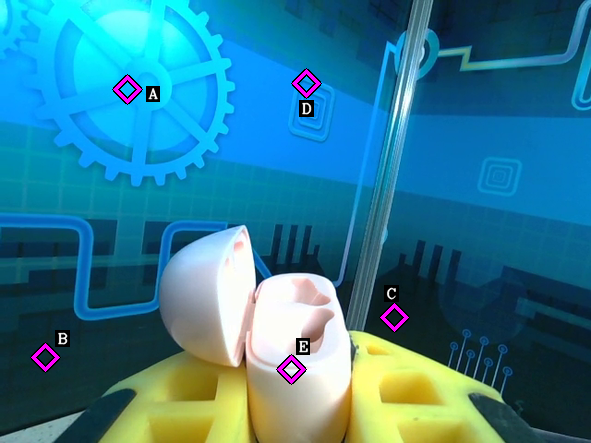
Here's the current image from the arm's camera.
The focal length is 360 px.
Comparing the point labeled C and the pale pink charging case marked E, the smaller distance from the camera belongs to the pale pink charging case marked E.
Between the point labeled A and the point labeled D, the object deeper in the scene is the point labeled D.
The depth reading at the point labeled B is 48.8 centimeters.
